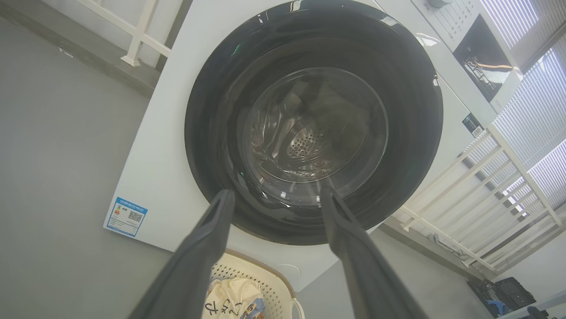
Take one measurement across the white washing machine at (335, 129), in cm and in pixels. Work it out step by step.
Physical size ≈ 61.4 cm
Opposite edges: (162, 72), (445, 166)
Size in pixels = √((445 − 162)² + (166 − 72)²) = 298 px
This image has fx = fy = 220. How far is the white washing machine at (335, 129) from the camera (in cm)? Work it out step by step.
Depth = focal length × physical size / size in pixels = 220 × 61.4 / 298 = 45.3 cm
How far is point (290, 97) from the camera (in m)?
0.425
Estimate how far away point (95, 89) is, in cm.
91.8
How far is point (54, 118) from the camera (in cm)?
67.9
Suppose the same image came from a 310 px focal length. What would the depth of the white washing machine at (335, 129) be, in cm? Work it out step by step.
Depth = focal length × physical size / size in pixels = 310 × 61.4 / 298 = 63.9 cm
